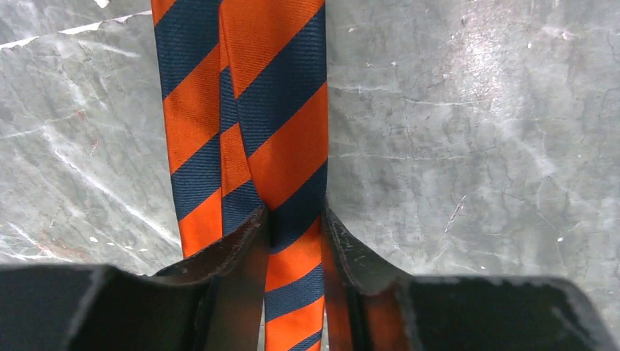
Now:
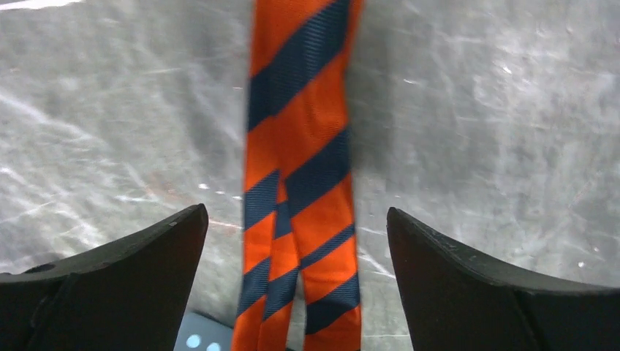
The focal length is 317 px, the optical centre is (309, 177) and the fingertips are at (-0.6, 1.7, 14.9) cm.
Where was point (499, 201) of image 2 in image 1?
[378, 231]
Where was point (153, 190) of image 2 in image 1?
[47, 246]
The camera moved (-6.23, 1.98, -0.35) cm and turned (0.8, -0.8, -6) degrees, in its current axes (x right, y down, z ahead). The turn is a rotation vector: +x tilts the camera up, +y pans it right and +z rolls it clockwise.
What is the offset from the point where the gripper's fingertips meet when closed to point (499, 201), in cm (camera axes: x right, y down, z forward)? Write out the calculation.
Match in image 1: (378, 231)
Lens distortion: small
Corrected for the turn = (378, 231) rotated by (-0.8, 0.8, 6) degrees = (377, 243)
Disparity in x = 377 − 499 = -122 px
Pixels from centre = 377 − 309 = 68 px
Depth = (focal length × move right − pixels from centre × move ahead) ÷ disparity = (317 × (-6.23) − 68 × (-0.35)) ÷ (-122) = (-1974.91 − (-23.8)) ÷ (-122) = -1951.11 ÷ (-122) = 16.0 cm
Right of the camera = (x − centre x) × depth ÷ focal length = (499 − 309) × 16.0 ÷ 317 = 9.6 cm
Down from the camera = (y − centre y) × depth ÷ focal length = (201 − 177) × 16.0 ÷ 317 = 1.2 cm
Offset = (right, down, depth) − fingertips = (9.6, 1.2, 16.0) − (-0.6, 1.7, 14.9) = (10.2, -0.5, 1.1) cm
Between the fingers? no
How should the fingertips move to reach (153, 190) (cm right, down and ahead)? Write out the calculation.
Match in image 1: (47, 246)
Lens distortion: small
Corrected for the turn = (47, 246) rotated by (-0.8, 0.8, 6) degrees = (48, 222)
Disparity in x = 48 − 153 = -105 px
Pixels from centre = 48 − 309 = -261 px
Depth = (focal length × move right − pixels from centre × move ahead) ÷ disparity = (317 × (-6.23) − (-261) × (-0.35)) ÷ (-105) = (-1974.91 − 91.35) ÷ (-105) = -2066.26 ÷ (-105) = 19.7 cm
Right of the camera = (x − centre x) × depth ÷ focal length = (153 − 309) × 19.7 ÷ 317 = -9.7 cm
Down from the camera = (y − centre y) × depth ÷ focal length = (190 − 177) × 19.7 ÷ 317 = 0.8 cm
Offset = (right, down, depth) − fingertips = (-9.7, 0.8, 19.7) − (-0.6, 1.7, 14.9) = (-9.1, -0.9, 4.8) cm
Between the fingers? no
